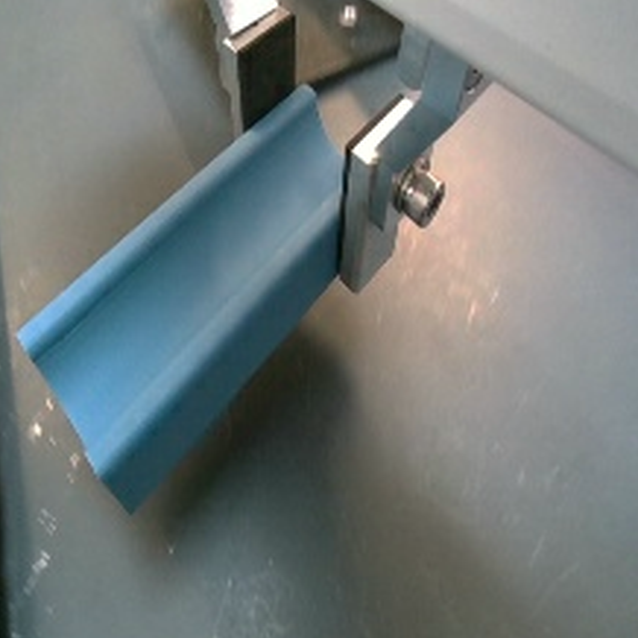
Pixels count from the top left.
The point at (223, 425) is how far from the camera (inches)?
5.8
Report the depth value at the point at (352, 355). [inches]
6.3
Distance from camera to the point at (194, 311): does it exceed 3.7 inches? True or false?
True
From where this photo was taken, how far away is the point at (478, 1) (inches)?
2.5
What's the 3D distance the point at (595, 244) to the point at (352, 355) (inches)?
4.1
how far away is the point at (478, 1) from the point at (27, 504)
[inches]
6.0
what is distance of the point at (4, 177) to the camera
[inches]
7.9
